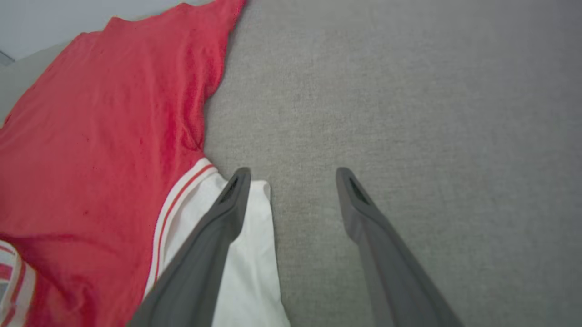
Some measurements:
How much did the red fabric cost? The photo can't tell us what it cost.
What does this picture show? A two-fingered gripper is held open above a grey surface, with red and white fabric lying on the left.
Please determine how far apart the point at (105, 136) and the point at (273, 21) are. I need it in cm. Just the number. 22.7
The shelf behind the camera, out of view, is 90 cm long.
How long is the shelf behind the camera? 90 cm
Please compare the point at (208, 185) and the point at (105, 136) and say which is nearer to the camera. point at (208, 185)
